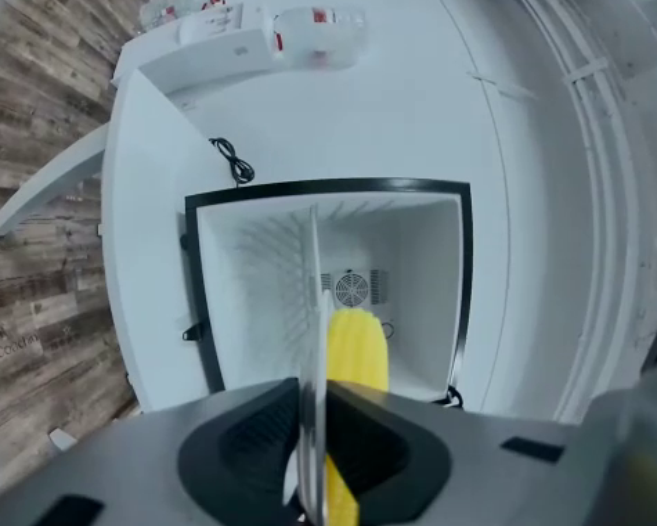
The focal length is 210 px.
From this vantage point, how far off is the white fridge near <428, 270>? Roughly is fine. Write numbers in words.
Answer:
Forty-one centimetres
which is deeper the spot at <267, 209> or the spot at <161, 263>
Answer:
The spot at <267, 209>
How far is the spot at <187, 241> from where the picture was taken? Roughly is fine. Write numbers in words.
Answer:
Twenty-eight centimetres
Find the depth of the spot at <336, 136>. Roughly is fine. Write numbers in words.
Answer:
Ninety-three centimetres
